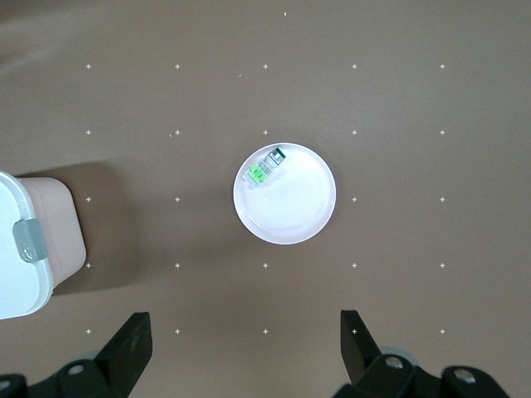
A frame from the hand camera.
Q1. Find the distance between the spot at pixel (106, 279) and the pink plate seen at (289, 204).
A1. 0.407 metres.

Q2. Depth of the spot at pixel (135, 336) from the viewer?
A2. 0.132 metres.

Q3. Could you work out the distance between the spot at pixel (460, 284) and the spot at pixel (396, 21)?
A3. 0.482 metres.

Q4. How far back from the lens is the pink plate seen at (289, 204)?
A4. 0.596 metres.

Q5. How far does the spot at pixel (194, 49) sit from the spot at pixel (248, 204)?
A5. 0.295 metres.

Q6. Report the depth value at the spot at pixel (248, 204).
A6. 0.601 metres.

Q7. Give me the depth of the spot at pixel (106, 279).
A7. 0.654 metres.

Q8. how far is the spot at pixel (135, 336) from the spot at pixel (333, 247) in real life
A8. 0.505 metres.

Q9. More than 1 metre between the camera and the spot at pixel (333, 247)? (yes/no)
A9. No.

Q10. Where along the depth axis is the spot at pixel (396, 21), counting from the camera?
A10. 0.534 metres.

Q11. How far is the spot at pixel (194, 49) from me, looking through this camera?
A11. 0.568 metres.

